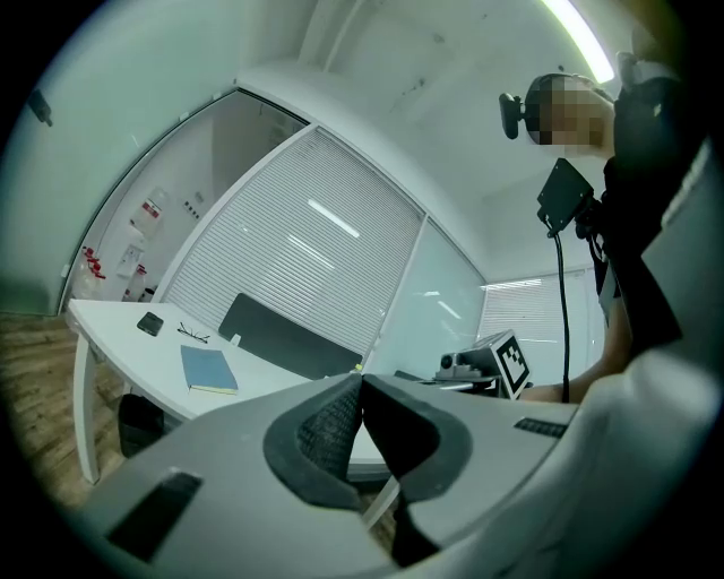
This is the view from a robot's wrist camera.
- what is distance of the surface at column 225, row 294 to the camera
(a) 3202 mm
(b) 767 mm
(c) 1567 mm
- b
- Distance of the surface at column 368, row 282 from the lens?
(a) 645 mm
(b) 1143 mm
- b
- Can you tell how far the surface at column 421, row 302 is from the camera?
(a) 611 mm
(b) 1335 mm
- b
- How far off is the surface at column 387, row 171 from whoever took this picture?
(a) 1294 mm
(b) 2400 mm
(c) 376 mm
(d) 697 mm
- a
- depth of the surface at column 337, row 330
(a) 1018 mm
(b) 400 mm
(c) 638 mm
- a
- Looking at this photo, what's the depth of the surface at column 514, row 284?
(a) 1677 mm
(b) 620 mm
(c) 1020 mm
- a
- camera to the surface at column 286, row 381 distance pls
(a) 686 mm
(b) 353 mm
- a
